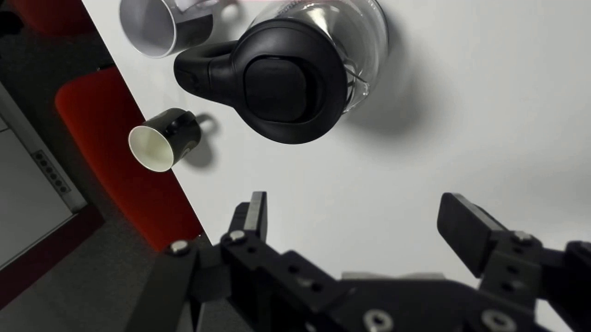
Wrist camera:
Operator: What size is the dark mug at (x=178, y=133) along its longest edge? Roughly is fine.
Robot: close to 0.13 m
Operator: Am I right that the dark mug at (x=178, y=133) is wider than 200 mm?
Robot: Nope
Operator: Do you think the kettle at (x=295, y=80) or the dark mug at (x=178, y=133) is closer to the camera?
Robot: It's the kettle.
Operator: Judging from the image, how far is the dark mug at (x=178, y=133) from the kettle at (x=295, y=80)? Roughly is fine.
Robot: The distance is about 0.34 m.
